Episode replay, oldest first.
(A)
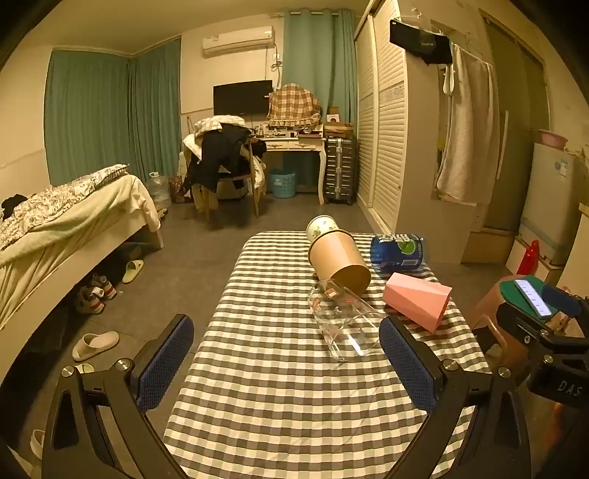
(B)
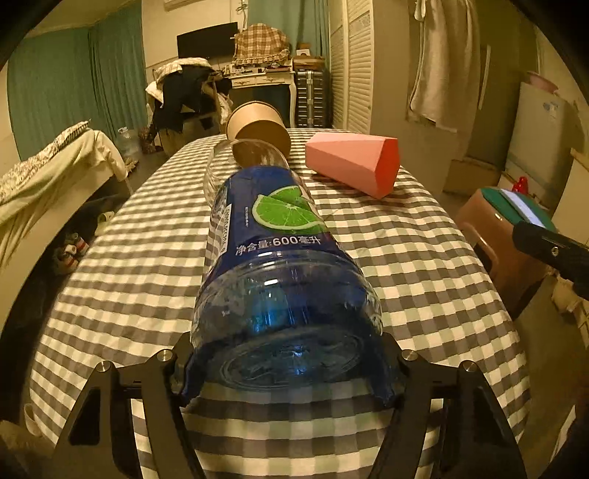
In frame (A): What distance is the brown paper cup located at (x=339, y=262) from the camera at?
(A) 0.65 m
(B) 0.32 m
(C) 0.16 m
(B) 0.32 m

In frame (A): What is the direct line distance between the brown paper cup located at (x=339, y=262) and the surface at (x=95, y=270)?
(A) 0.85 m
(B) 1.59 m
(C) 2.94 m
(B) 1.59 m

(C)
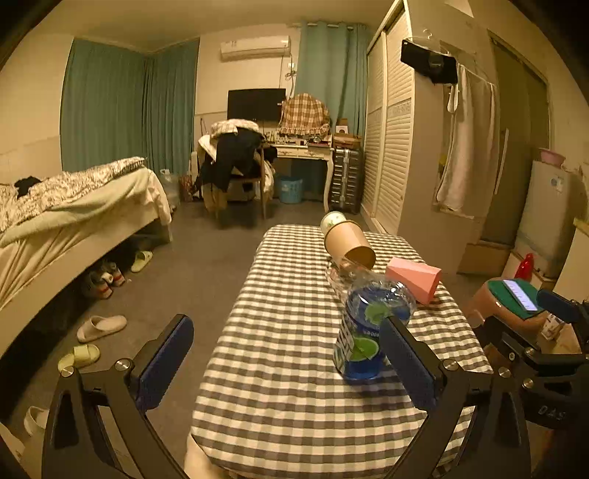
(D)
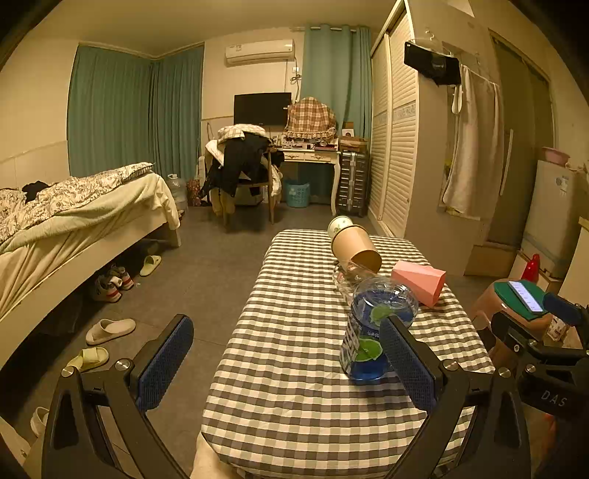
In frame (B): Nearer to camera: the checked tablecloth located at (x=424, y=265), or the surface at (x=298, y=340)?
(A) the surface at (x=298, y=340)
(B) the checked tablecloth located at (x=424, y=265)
(A) the surface at (x=298, y=340)

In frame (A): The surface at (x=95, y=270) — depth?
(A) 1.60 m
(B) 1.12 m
(B) 1.12 m

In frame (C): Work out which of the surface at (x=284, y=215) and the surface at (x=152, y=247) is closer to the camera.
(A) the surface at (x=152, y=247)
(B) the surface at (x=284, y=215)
(A) the surface at (x=152, y=247)

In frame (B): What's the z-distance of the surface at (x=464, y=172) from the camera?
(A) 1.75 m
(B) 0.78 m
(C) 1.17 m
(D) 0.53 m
(C) 1.17 m

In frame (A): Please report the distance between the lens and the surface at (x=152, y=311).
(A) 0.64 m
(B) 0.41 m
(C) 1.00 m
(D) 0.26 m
(C) 1.00 m

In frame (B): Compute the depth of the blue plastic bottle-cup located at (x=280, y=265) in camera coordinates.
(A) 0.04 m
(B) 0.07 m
(B) 0.07 m

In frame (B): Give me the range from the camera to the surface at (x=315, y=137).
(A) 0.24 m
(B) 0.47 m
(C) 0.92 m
(A) 0.24 m

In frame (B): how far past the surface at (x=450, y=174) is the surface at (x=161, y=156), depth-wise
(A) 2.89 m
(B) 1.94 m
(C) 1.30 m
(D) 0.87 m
(D) 0.87 m

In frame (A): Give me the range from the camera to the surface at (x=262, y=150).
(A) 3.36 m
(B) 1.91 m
(B) 1.91 m

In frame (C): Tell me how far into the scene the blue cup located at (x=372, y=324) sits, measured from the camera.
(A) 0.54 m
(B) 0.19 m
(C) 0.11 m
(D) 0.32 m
(B) 0.19 m

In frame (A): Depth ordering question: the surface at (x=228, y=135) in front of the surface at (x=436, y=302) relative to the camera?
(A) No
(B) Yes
(A) No

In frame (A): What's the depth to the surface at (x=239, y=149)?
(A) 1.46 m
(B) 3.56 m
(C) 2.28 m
(A) 1.46 m

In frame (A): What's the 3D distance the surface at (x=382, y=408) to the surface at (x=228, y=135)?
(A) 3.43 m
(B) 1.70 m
(B) 1.70 m

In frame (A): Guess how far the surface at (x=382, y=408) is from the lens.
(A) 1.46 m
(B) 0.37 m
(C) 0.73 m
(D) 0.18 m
(D) 0.18 m

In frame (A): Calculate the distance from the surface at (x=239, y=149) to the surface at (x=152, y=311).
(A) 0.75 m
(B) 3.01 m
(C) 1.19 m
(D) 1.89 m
(C) 1.19 m

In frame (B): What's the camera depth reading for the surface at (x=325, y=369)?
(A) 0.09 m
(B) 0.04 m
(A) 0.09 m

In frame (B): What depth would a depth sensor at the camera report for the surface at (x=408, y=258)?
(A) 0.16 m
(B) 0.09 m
(A) 0.16 m

